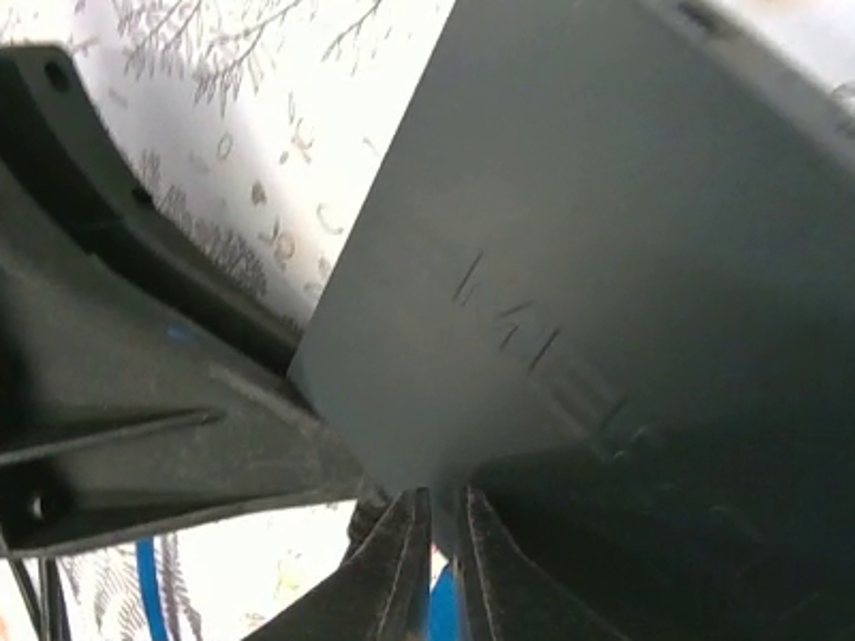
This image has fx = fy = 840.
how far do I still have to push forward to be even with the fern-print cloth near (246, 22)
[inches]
about 4.1 inches

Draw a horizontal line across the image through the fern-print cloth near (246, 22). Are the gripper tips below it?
yes

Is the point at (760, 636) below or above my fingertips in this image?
below

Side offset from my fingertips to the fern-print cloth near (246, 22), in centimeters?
left 4.4 centimeters

